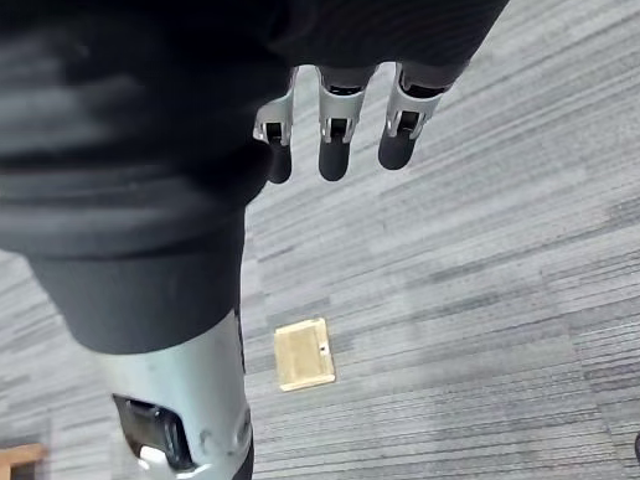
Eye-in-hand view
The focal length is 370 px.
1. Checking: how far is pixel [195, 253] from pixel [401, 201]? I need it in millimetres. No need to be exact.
roughly 643 mm
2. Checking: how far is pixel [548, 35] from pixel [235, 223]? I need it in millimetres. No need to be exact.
roughly 788 mm
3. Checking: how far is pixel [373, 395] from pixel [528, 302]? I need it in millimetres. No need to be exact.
roughly 273 mm
